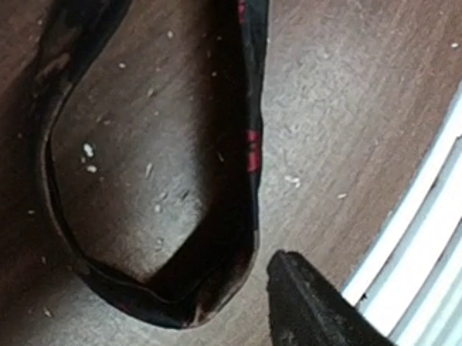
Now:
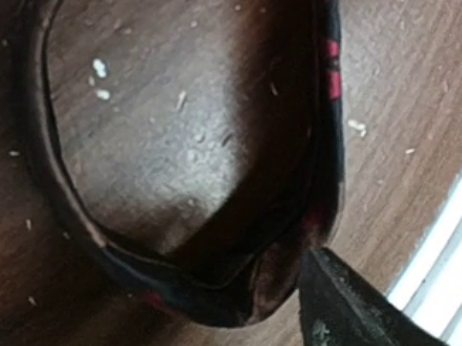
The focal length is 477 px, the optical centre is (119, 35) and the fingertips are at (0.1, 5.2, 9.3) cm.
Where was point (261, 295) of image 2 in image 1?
[202, 308]
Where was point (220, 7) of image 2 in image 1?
[177, 99]
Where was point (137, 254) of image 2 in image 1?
[117, 279]
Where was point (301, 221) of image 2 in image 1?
[235, 256]
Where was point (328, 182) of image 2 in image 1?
[250, 230]
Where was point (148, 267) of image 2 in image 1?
[122, 288]
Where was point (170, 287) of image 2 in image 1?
[137, 302]
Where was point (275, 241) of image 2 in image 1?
[216, 270]
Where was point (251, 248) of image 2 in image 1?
[200, 275]
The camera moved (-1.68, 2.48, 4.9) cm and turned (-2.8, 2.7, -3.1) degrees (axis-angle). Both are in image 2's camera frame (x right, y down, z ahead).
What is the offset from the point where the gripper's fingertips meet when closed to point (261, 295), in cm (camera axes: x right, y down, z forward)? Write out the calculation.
In image 1: (202, 308)
Lens distortion: too large to triangulate
Depth by eye ≈ 9.7 cm
Right of the camera ≈ 3.3 cm
Down from the camera ≈ 6.1 cm
Offset = (right, down, depth) − fingertips = (3.3, 6.1, 9.7) − (0.1, 5.2, 9.3) = (3.2, 0.9, 0.4) cm
Would closing now pinch that exact spot? maybe
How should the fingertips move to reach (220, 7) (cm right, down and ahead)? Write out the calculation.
In image 1: (177, 99)
Lens distortion: small
With the camera's turn undone = (177, 99) rotated by (2.8, -2.7, 3.1) degrees = (151, 78)
Parallax in y = 78 − 7 = 71 px
Pixels from centre = 78 − 35 = 43 px
Depth = (focal length × move down − pixels from centre × move ahead) ÷ parallax = (477 × 2.48 − 43 × 4.9) ÷ 71 = (1182.96 − 210.7) ÷ 71 = 972.26 ÷ 71 = 13.7 cm
Right of the camera = (x − centre x) × depth ÷ focal length = (220 − 119) × 13.7 ÷ 477 = 2.9 cm
Down from the camera = (y − centre y) × depth ÷ focal length = (7 − 35) × 13.7 ÷ 477 = -0.8 cm
Offset = (right, down, depth) − fingertips = (2.9, -0.8, 13.7) − (0.1, 5.2, 9.3) = (2.8, -6.0, 4.4) cm
Would closing now pinch that exact spot? no
